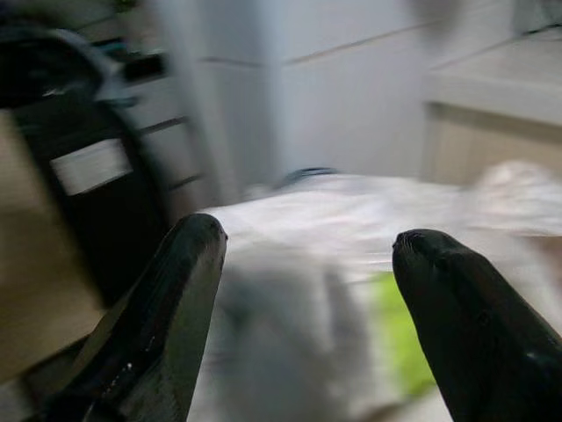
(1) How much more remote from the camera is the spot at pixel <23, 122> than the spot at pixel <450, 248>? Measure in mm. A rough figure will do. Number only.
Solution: 289
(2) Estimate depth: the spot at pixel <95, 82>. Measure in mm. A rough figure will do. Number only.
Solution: 411
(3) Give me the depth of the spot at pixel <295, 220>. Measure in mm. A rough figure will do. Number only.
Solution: 230
